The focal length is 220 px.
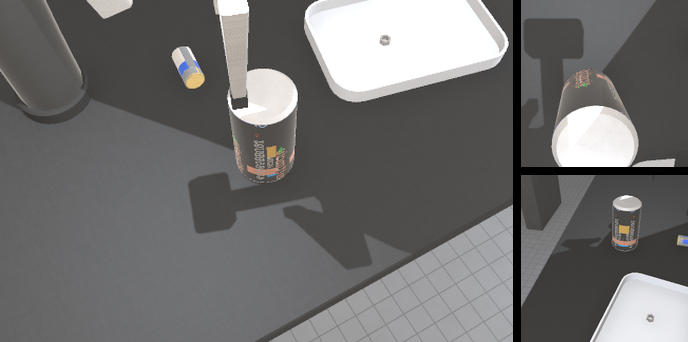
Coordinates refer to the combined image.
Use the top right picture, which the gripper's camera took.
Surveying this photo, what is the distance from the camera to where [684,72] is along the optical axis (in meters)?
0.286

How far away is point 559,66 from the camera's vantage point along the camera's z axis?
10.48 inches

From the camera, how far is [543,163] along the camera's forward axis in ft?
0.995

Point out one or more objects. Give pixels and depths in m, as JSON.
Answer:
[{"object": "can", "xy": [593, 129], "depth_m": 0.160}]

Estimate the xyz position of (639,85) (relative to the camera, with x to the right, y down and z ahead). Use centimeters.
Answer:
(4.3, 0.3, 28.5)

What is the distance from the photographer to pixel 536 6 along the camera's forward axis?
0.244 metres

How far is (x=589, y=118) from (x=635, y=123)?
15.5 cm

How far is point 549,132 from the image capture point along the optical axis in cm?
29.0

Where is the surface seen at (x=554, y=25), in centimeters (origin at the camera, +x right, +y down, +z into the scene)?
(-5.7, -6.7, 25.2)

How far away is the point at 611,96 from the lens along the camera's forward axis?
0.191 metres

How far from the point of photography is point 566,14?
0.821 ft

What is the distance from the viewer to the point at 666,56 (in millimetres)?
278
